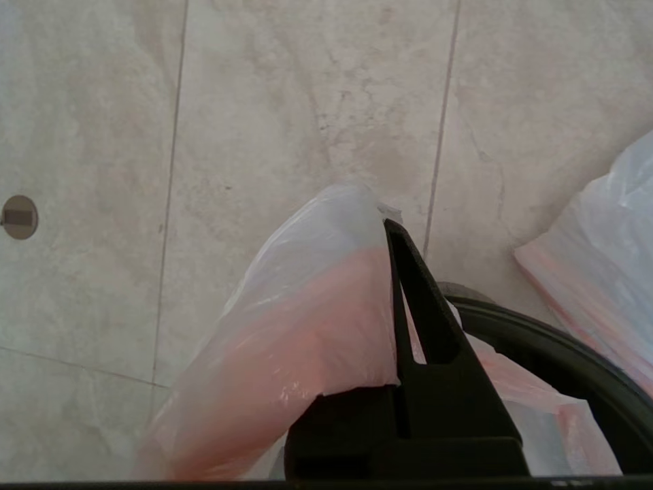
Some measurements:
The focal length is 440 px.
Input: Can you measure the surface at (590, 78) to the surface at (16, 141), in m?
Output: 0.667 m
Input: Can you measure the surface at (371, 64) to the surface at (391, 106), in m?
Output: 0.047 m
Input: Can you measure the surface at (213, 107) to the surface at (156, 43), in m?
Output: 0.105 m
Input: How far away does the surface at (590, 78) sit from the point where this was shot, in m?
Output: 0.386 m
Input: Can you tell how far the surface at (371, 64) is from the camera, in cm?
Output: 43.9 cm
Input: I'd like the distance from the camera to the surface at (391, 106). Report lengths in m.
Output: 0.438 m
